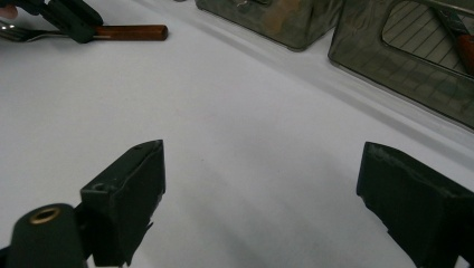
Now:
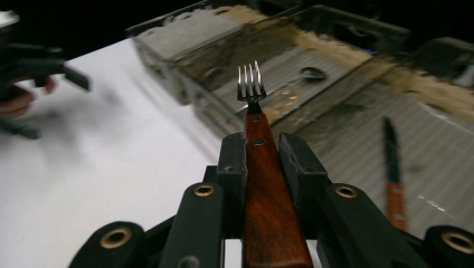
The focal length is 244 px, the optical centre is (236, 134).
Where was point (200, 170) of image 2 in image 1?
[219, 52]
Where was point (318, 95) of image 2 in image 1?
out of view
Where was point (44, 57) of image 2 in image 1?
out of view
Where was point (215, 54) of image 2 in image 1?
out of view
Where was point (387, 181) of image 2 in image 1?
[452, 41]
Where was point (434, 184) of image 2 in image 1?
out of view
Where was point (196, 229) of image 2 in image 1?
on the gripper
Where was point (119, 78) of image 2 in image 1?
out of view
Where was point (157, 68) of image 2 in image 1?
out of view
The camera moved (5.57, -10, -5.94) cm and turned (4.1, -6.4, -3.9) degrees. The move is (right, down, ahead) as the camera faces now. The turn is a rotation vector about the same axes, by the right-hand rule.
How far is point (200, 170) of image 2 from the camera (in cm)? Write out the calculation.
Same point in image 1: (219, 52)
Lens distortion: small
With the camera's turn undone = (219, 52) rotated by (-4.1, 6.4, 3.9) degrees = (251, 71)
Parallax in y = 71 - 170 = -99 px
Pixels from centre = 71 - 134 = -63 px
Depth = (focal length * move down - pixels from centre * move ahead) / parallax = (244 * (-10) - (-63) * (-5.94)) / (-99) = (-2440 - 374.22) / (-99) = -2814.22 / (-99) = 28.4 cm
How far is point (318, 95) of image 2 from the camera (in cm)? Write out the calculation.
Same point in image 1: out of view, so can't triangulate
Estimated depth ~ 23.9 cm
